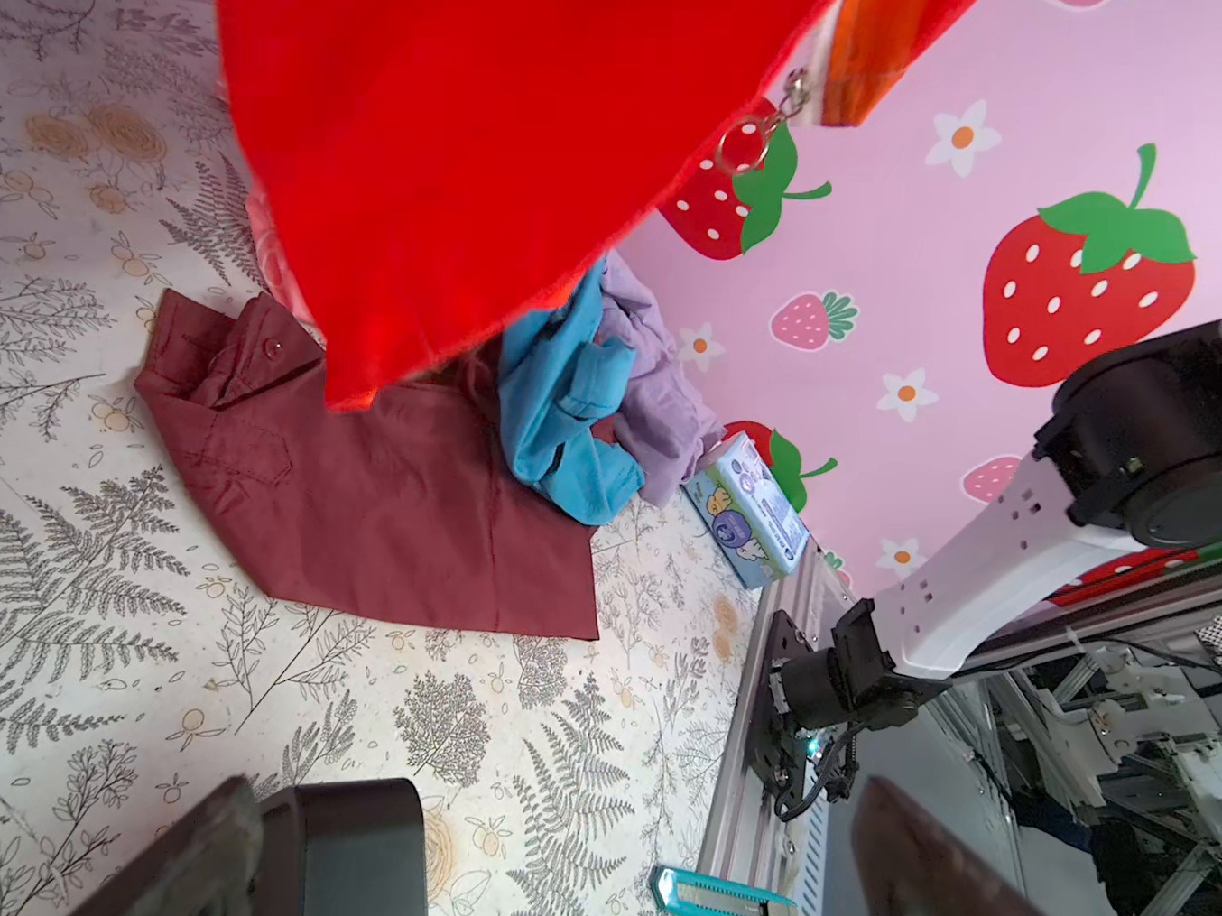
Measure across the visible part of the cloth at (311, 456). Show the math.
Real size ≈ 29.3 cm
Opposite edges: (152, 414), (587, 529)
Apparent size = sqrt((587 - 152)^2 + (529 - 414)^2) = 450 px
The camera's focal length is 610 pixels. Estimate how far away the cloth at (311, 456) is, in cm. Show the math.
Depth = focal length * real size / apparent size = 610 * 29.3 / 450 = 39.7 cm
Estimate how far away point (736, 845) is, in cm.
45.9
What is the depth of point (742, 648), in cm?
58.2
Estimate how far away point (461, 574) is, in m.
0.390
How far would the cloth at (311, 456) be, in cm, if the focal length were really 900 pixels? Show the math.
Depth = focal length * real size / apparent size = 900 * 29.3 / 450 = 58.6 cm
